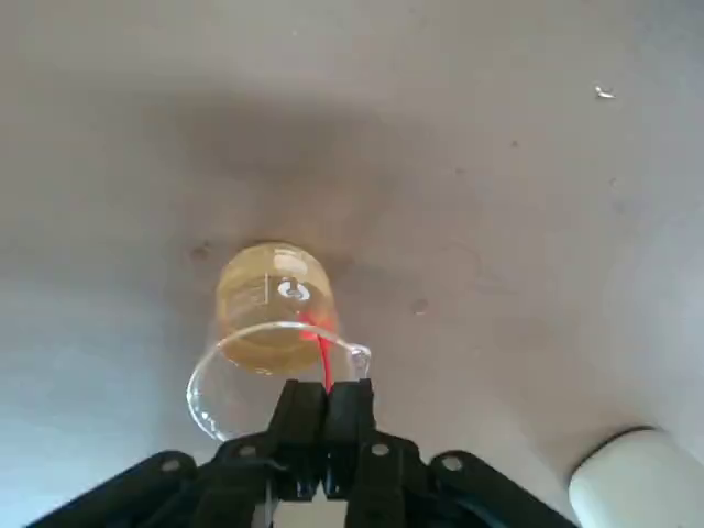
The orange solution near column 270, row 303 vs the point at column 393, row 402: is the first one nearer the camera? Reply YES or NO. YES.
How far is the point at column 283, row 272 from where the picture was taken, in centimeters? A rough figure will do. 22 cm.
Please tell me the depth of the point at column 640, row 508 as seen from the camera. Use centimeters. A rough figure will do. 36 cm.
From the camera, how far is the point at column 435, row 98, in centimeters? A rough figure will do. 24 cm.
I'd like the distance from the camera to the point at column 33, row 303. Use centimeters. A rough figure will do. 25 cm.
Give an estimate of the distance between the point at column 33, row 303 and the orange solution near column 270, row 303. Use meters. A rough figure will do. 0.16 m.
